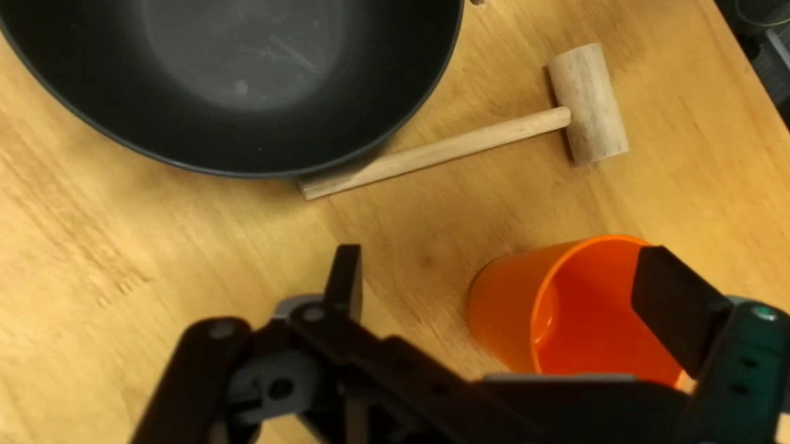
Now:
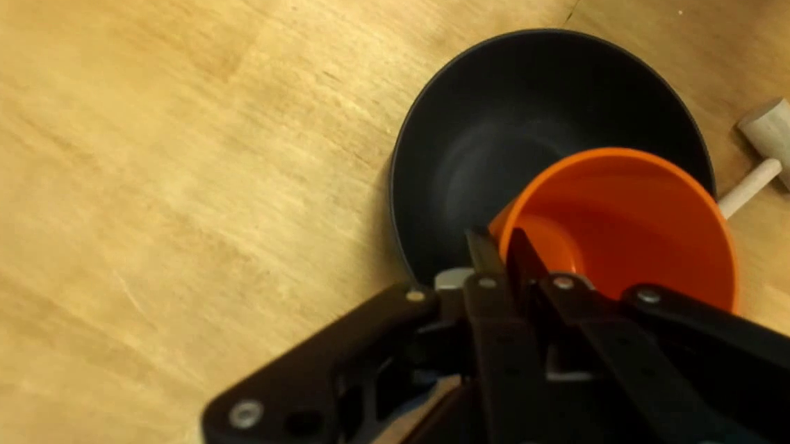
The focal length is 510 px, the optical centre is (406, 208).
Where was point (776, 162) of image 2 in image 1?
[567, 111]
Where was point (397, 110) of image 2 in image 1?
out of view
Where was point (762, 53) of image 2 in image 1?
[607, 13]
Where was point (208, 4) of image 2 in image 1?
out of view
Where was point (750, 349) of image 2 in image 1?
on the gripper
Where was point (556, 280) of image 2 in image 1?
on the gripper
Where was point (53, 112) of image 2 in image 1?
out of view
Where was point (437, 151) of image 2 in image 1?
out of view
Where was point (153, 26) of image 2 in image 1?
out of view
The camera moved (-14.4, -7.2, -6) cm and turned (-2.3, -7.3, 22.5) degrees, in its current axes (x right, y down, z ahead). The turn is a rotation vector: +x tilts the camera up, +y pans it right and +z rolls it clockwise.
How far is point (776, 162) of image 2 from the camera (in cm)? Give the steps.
In image 1: (567, 111)
Lens distortion: small
With the camera's turn undone = (567, 111) rotated by (2.3, 7.3, -22.5) degrees = (585, 15)
Shift in x = 585 - 776 = -191 px
Pixels from centre = 585 - 406 = 179 px
Depth = (focal length * move right - pixels from centre * move ahead) / shift = (510 * (-14.4) - 179 * (-6)) / (-191) = (-7344 - (-1074)) / (-191) = -6270 / (-191) = 32.8 cm
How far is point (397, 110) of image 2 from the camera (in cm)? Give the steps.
In image 1: out of view, so can't triangulate
Depth ≈ 31.9 cm
